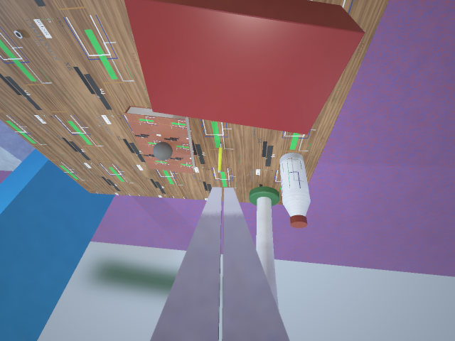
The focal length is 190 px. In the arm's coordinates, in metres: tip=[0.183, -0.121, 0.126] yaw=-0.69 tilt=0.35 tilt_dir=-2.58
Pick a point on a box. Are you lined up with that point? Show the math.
Box: at (242, 58)
Going straight down, the gripper lands at: (243, 51)
Offset right in the image: about -0.001 m
Offset up in the image: about -0.006 m
Image right, in the arm's axes = (cos(yaw), sin(yaw)) = (cos(-0.69), sin(-0.69)) = (0.771, -0.637)
Image up, in the arm's axes = (-sin(yaw), cos(yaw)) = (0.637, 0.771)
Move = offset right * image right + offset up * image up = -0.001 * (0.771, -0.637) + (-0.006) * (0.637, 0.771) = (-0.005, -0.004) m
Goal = tip + move = (0.183, -0.121) + (-0.005, -0.004) = (0.178, -0.125) m
Distance to move = sqrt((-0.005)^2 + (-0.004)^2) = 0.006 m
Lined up (within 0.02 m)? 0.006 < 0.02, so yes
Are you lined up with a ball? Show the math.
Ball: at (162, 150)
Going straight down, the gripper lands at: (243, 51)
Offset right in the image: about -0.149 m
Offset up in the image: about -0.207 m
Image right, in the arm's axes = (cos(yaw), sin(yaw)) = (cos(-0.69), sin(-0.69)) = (0.771, -0.637)
Image up, in the arm's axes = (-sin(yaw), cos(yaw)) = (0.637, 0.771)
Move = offset right * image right + offset up * image up = -0.149 * (0.771, -0.637) + (-0.207) * (0.637, 0.771) = (-0.247, -0.065) m
Goal = tip + move = (0.183, -0.121) + (-0.247, -0.065) = (-0.064, -0.186) m
Distance to move = sqrt((-0.247)^2 + (-0.065)^2) = 0.255 m
Lined up (within 0.02 m)? 0.255 >= 0.02, so no
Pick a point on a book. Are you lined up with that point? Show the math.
Book: at (163, 131)
Going straight down, the gripper lands at: (243, 51)
Offset right in the image: about -0.152 m
Offset up in the image: about -0.185 m
Image right, in the arm's axes = (cos(yaw), sin(yaw)) = (cos(-0.69), sin(-0.69)) = (0.771, -0.637)
Image up, in the arm's axes = (-sin(yaw), cos(yaw)) = (0.637, 0.771)
Move = offset right * image right + offset up * image up = -0.152 * (0.771, -0.637) + (-0.185) * (0.637, 0.771) = (-0.235, -0.046) m
Goal = tip + move = (0.183, -0.121) + (-0.235, -0.046) = (-0.052, -0.167) m
Distance to move = sqrt((-0.235)^2 + (-0.046)^2) = 0.239 m
Lined up (within 0.02 m)? 0.239 >= 0.02, so no
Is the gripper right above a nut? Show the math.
Nut: at (19, 33)
Going straight down, the gripper lands at: (243, 51)
Offset right in the image: about -0.342 m
Offset up in the image: about -0.032 m, after correcting for the viewing angle (in raw pixels, the point is above the landing spot)
Image right, in the arm's axes = (cos(yaw), sin(yaw)) = (cos(-0.69), sin(-0.69)) = (0.771, -0.637)
Image up, in the arm's axes = (-sin(yaw), cos(yaw)) = (0.637, 0.771)
Move = offset right * image right + offset up * image up = -0.342 * (0.771, -0.637) + (-0.032) * (0.637, 0.771) = (-0.284, 0.193) m
Goal = tip + move = (0.183, -0.121) + (-0.284, 0.193) = (-0.101, 0.072) m
Distance to move = sqrt((-0.284)^2 + 0.193^2) = 0.343 m
Lined up (within 0.02 m)? 0.343 >= 0.02, so no
